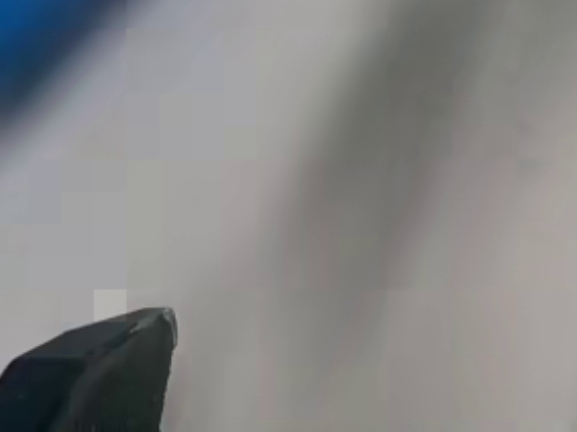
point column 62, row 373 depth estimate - 0.075 meters
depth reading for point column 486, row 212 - 0.166 meters
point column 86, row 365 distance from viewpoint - 0.076 meters
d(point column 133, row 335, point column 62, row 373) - 0.015 meters
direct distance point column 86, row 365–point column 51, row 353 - 0.006 meters
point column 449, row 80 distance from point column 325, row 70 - 0.030 meters
